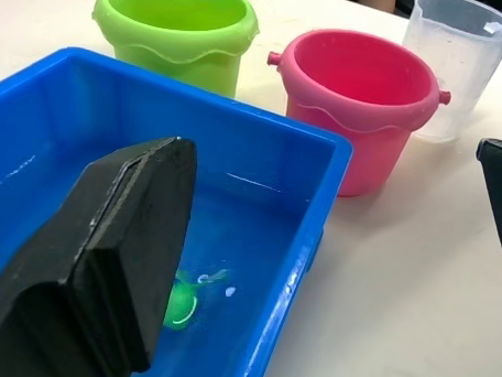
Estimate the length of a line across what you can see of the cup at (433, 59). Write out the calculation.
True size ≈ 8.4 cm
Endpoints: (403, 43), (484, 87)
Size in the image = √((484 - 403)² + (87 - 43)²) = 92 px
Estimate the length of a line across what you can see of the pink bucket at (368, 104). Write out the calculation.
True size ≈ 11.0 cm
Endpoints: (320, 30), (400, 153)
Size in the image = √((400 - 320)² + (153 - 30)²) = 147 px
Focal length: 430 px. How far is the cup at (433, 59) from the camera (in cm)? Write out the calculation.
Depth = focal length × true size / size in the image = 430 × 8.4 / 92 = 39.3 cm
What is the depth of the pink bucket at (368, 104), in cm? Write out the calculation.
Depth = focal length × true size / size in the image = 430 × 11.0 / 147 = 32.2 cm
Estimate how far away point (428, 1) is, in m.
0.404
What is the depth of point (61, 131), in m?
0.277
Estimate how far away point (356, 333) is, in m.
0.246
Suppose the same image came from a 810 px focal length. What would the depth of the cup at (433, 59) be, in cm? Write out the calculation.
Depth = focal length × true size / size in the image = 810 × 8.4 / 92 = 74.0 cm
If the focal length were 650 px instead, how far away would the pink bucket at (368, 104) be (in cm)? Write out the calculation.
Depth = focal length × true size / size in the image = 650 × 11.0 / 147 = 48.6 cm
